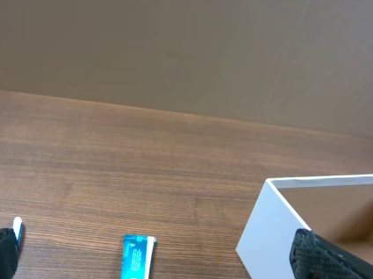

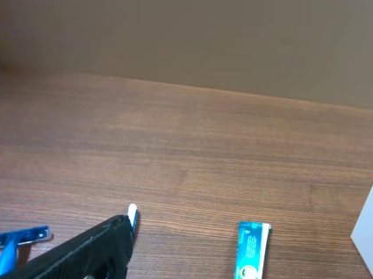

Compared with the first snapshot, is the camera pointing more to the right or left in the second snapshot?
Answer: left
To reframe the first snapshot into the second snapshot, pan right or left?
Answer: left
